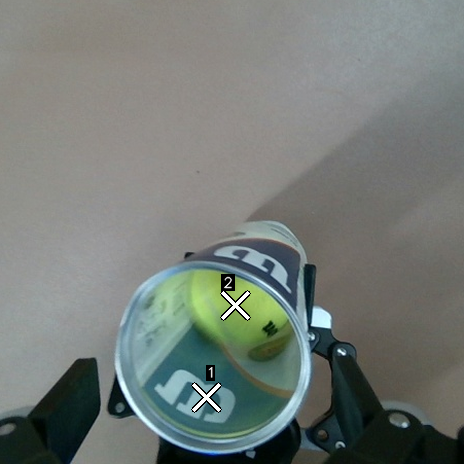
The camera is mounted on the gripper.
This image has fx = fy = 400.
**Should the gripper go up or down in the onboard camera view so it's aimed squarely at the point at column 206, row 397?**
Down.

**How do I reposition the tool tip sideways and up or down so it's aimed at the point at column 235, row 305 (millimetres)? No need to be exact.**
7 millimetres to the right / 7 millimetres up.

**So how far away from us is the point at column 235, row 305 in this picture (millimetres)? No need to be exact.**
215 millimetres.

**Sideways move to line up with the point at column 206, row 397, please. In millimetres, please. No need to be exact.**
6 millimetres to the left.

